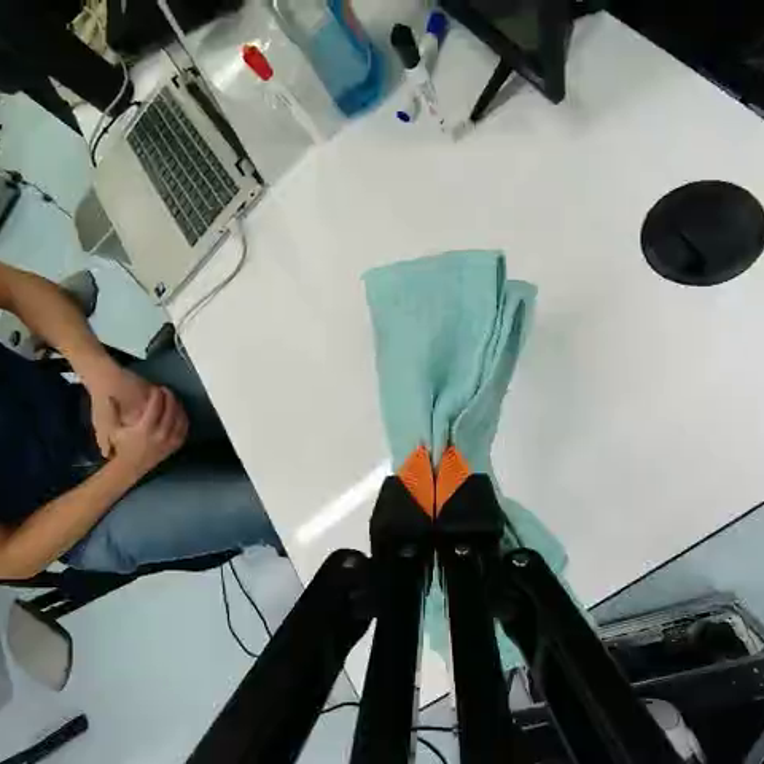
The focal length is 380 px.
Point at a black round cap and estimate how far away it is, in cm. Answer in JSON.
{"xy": [704, 231], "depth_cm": 31.1}
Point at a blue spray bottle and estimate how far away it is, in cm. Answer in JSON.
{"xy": [336, 56], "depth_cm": 38.4}
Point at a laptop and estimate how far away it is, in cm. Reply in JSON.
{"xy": [183, 174], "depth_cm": 52.9}
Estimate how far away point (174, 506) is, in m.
0.681
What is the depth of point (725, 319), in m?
0.299
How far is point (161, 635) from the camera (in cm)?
153.1
